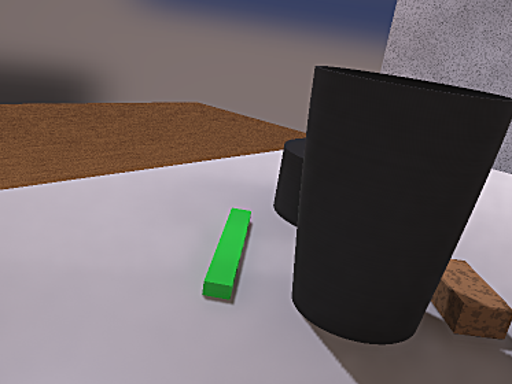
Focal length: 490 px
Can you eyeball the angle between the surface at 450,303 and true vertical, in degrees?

1

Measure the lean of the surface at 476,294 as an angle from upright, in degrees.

90

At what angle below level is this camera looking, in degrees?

17

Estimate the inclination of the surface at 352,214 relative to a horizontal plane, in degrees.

84

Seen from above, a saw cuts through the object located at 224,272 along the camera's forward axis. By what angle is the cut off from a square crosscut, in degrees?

86

